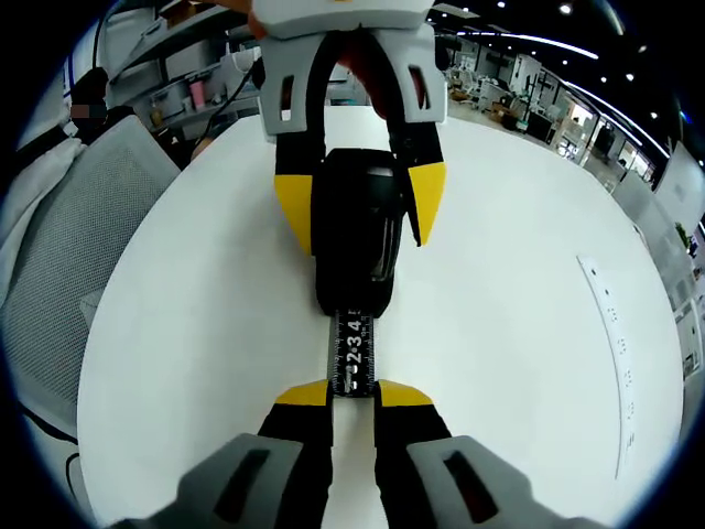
Distance from pixel (502, 230) to pixel (522, 193)?
A) 12.6 cm B) 25.0 cm
A
Compute the depth of pixel (447, 392) in camera coordinates.
A) 6.3 cm B) 24.2 cm C) 3.2 cm D) 12.4 cm
D
Which lies at the greater depth: pixel (502, 230) or pixel (522, 193)?
A) pixel (502, 230) B) pixel (522, 193)
B
I want to know how far pixel (414, 369) is from the camera.
A) 13.3 cm B) 6.1 cm C) 63.2 cm D) 29.0 cm
A
For this image, is the camera closer to pixel (423, 231) or not, when compared with pixel (188, 249)?
A) No B) Yes
B
Depth estimate for pixel (512, 377), please.
A) 26.8 cm B) 18.4 cm C) 12.6 cm
C
